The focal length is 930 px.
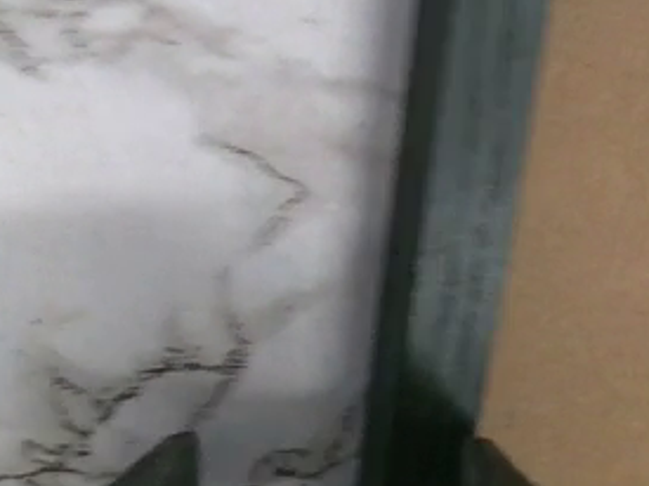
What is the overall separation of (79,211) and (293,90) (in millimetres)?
36

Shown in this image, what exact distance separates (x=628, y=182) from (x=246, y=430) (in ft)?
0.24

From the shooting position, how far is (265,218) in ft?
0.47

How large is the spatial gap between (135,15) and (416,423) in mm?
73

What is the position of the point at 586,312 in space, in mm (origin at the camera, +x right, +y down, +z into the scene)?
(43, 11, 148)

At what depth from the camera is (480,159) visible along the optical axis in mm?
134

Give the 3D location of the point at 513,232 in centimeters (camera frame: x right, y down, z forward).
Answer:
(2.9, -0.1, 14.2)

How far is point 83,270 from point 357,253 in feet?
0.14

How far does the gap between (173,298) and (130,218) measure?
14mm

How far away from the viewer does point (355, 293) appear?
151 millimetres

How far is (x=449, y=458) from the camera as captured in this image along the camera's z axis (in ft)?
0.48

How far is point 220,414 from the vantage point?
0.498ft

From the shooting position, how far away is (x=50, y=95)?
0.437ft

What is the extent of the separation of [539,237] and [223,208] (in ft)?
0.16

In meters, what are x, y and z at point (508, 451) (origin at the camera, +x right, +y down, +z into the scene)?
(0.031, 0.035, 0.153)

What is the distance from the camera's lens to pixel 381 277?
150mm

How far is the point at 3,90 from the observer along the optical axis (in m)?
0.13

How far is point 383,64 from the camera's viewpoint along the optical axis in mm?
141
